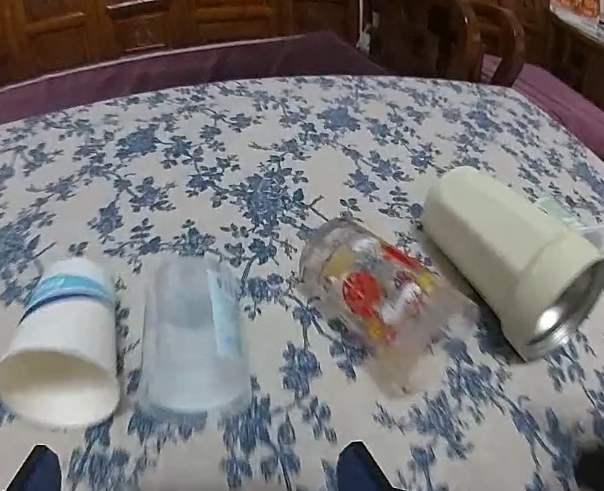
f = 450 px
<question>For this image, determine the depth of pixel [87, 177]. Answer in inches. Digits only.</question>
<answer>15.9</answer>
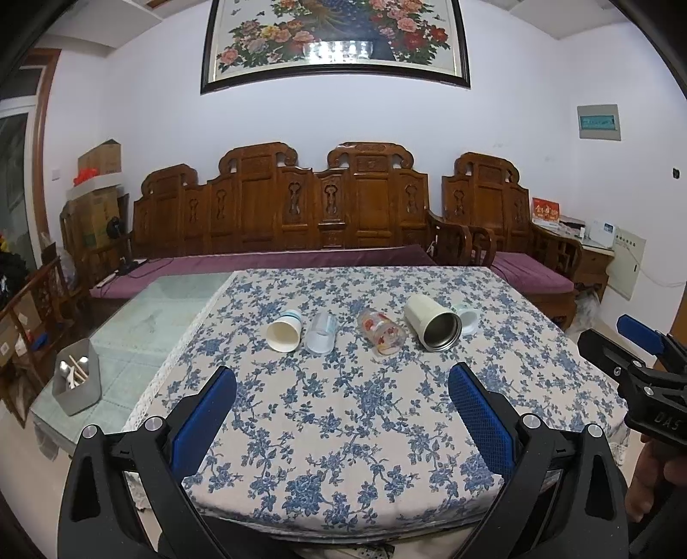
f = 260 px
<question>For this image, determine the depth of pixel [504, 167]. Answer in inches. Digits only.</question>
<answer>56.0</answer>
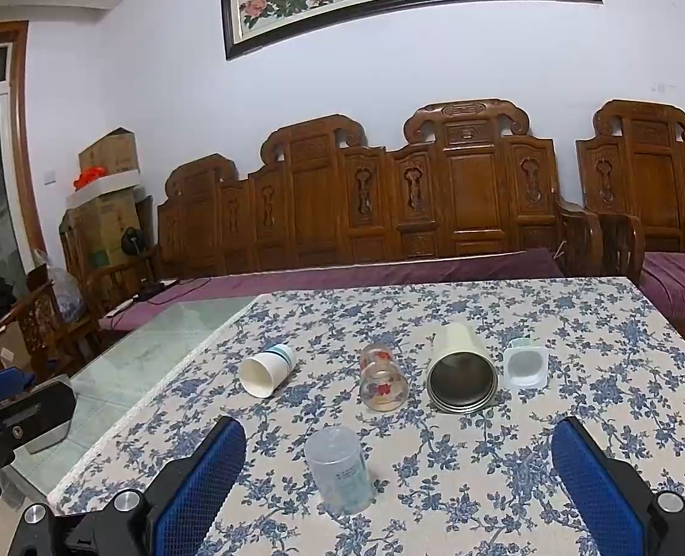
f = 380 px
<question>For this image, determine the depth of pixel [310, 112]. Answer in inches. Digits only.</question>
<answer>66.0</answer>
